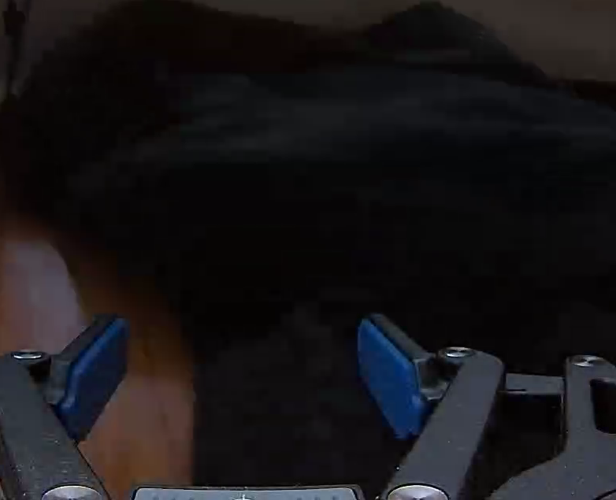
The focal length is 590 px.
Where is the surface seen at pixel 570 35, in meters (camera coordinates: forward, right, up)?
(0.482, 0.251, 0.192)

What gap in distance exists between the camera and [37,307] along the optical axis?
20.7 cm

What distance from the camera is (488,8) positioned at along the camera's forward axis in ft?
1.41

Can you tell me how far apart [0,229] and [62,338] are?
0.235ft

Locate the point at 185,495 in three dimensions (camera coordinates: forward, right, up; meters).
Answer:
(0.064, -0.014, -0.029)

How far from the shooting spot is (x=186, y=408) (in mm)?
189

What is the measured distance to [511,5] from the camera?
43.5 centimetres

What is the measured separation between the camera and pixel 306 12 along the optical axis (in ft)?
1.23

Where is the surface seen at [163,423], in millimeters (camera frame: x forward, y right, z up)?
(184, -46, -58)

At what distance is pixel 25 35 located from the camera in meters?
0.30

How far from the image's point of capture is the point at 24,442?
71mm

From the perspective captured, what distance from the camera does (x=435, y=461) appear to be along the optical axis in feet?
0.24

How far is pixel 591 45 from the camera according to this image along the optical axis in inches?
19.63
